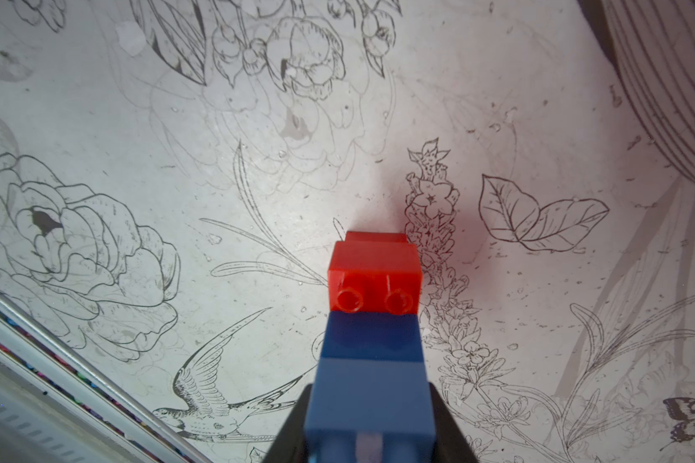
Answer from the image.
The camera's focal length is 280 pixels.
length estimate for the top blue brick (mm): 30
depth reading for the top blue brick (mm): 91
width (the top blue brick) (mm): 16
